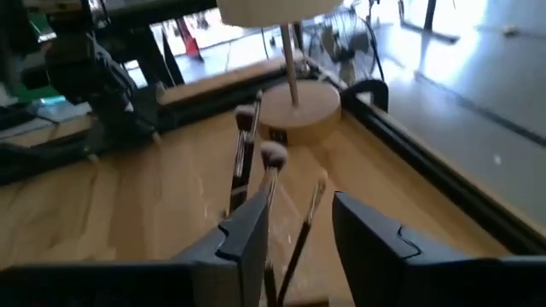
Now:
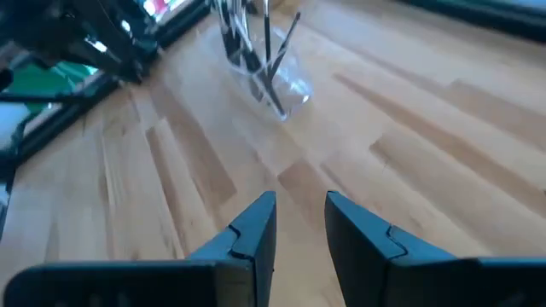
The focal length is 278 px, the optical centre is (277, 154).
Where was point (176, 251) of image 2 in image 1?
out of view
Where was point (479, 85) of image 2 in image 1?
out of view
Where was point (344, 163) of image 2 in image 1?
out of view
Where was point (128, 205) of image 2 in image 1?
out of view
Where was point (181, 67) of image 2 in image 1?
[170, 172]
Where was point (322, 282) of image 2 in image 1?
out of view
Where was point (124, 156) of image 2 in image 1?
hidden
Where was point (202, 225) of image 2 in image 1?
out of view
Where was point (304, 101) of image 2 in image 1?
out of view
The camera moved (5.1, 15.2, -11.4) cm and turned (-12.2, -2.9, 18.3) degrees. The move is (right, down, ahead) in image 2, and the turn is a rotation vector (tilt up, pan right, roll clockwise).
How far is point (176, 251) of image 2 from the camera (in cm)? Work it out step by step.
Match in image 1: out of view, so can't triangulate
Depth by eye: about 30.9 cm
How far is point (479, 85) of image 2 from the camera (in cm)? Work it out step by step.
Match in image 1: out of view, so can't triangulate
Depth by eye: about 26.3 cm
